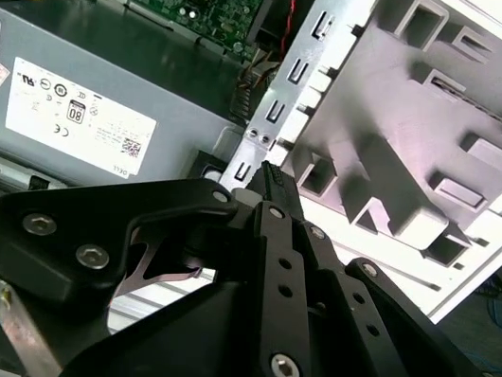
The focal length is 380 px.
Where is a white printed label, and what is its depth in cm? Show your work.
Pixel: (53, 111)
Edges: (10, 91), (145, 150)
Span in pixels = sqrt((145 - 10)**2 + (150 - 91)**2) = 147 px
Actual span ~ 7.7 cm
Depth = focal length * actual span / span in pixels = 380 * 7.7 / 147 = 19.9 cm
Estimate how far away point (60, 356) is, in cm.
6.7
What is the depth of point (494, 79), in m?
0.328
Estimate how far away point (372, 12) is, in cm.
30.9
